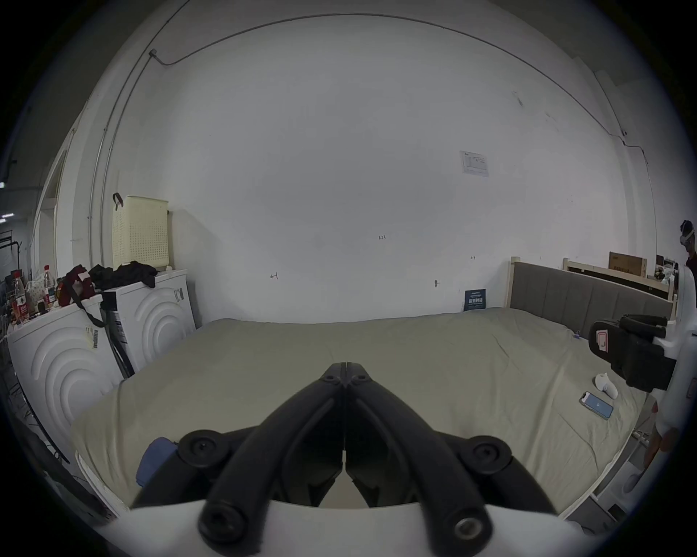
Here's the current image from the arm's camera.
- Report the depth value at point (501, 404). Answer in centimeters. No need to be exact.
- 40cm
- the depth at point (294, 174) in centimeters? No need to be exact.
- 106cm
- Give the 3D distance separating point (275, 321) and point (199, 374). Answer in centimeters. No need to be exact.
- 65cm
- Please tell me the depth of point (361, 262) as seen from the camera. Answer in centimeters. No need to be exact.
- 116cm
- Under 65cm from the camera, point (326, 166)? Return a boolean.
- false
